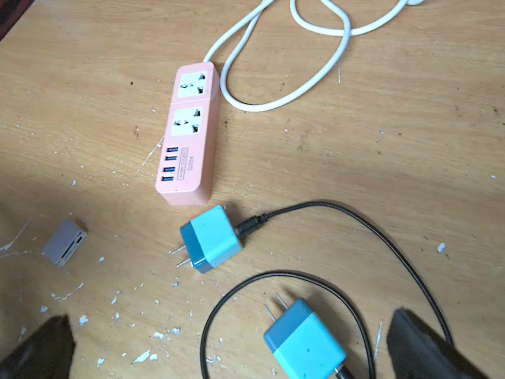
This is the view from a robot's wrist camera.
(1) At a constant speed, which of the power strip or the teal charger would the camera reach later if heading straight for it?
Solution: the power strip
(2) Which piece, left or right, would the power strip land in if the picture were sliced top to bottom at a point between the power strip and the teal charger?
Solution: left
(3) Which arrow key, right or left, moves a cursor on this image from the power strip toward the teal charger?
Solution: right
(4) Sweeping your gaze down the frame from its upper edge, which would you notice first, the teal charger or the power strip?
Solution: the power strip
(5) If you ran a tape measure from the lens to each object, which of the power strip or the teal charger would give the smaller reading?
Solution: the teal charger
